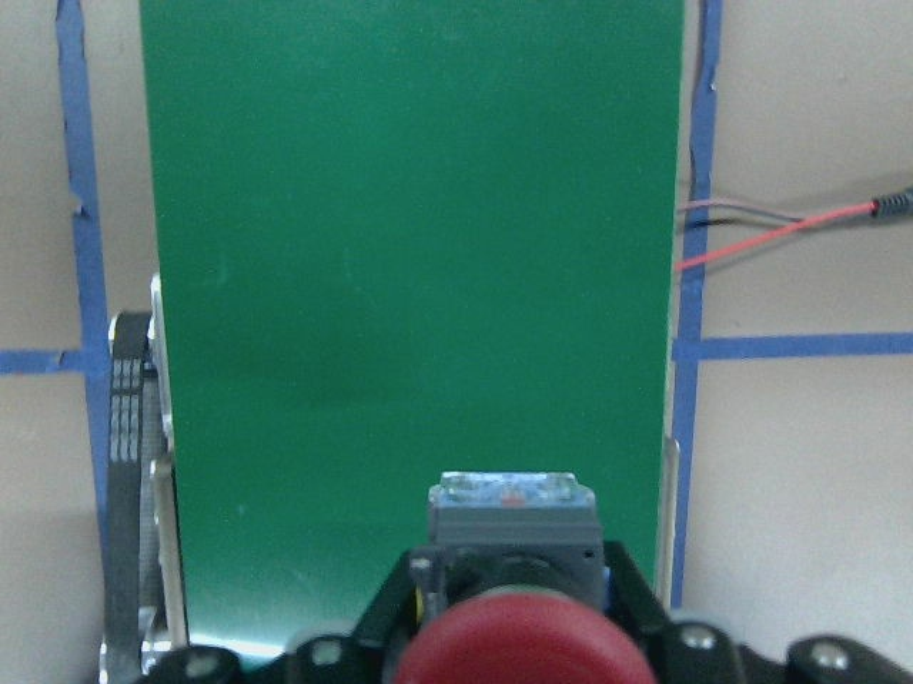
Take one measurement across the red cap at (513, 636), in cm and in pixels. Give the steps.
Physical size ≈ 3.5 cm
Edges: (415, 636), (626, 636)
Apparent size = 626 - 415 = 211 px
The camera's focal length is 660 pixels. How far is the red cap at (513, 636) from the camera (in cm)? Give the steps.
Depth = focal length × physical size / apparent size = 660 × 3.5 / 211 = 10.9 cm
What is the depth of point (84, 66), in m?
0.238
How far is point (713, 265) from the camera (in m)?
0.272
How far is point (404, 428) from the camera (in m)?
0.199
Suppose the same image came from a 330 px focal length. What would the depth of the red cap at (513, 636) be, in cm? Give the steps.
Depth = focal length × physical size / apparent size = 330 × 3.5 / 211 = 5.5 cm
